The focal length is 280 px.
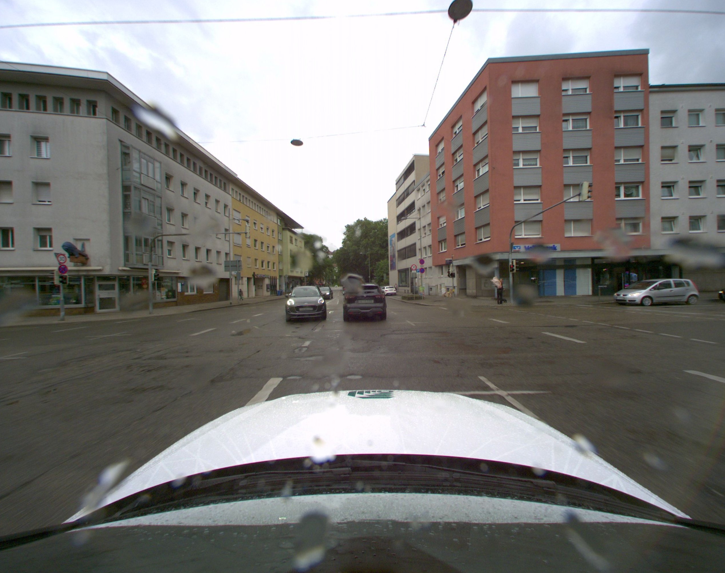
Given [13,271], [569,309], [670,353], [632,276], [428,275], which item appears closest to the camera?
[670,353]

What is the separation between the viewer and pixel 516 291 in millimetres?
24812

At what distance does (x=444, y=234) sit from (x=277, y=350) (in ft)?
89.2

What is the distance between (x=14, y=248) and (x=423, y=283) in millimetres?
35517

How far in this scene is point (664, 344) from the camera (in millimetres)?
6265

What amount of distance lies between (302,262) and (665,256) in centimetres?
5880

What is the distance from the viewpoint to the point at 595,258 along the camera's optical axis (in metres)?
21.8

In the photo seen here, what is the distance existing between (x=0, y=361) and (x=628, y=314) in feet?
64.7

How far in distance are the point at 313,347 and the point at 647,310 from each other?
15.4 metres

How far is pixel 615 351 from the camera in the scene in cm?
580

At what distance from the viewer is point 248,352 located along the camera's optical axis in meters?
6.49

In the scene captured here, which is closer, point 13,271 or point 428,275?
point 13,271

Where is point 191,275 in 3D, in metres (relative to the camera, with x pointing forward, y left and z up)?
(27.55, 16.76, 1.03)

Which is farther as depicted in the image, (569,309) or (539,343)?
(569,309)

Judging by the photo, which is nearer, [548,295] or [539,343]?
[539,343]

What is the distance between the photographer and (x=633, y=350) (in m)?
5.78

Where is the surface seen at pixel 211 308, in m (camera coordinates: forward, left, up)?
(24.31, 13.10, -1.88)

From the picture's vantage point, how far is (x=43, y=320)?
54.5 feet

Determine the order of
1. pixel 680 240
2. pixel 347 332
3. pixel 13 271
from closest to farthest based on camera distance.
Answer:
1. pixel 347 332
2. pixel 13 271
3. pixel 680 240

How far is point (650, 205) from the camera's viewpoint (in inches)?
833

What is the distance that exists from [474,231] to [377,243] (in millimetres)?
52213

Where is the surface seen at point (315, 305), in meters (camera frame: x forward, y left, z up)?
(11.98, 2.01, -0.79)

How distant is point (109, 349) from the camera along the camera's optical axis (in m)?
7.24
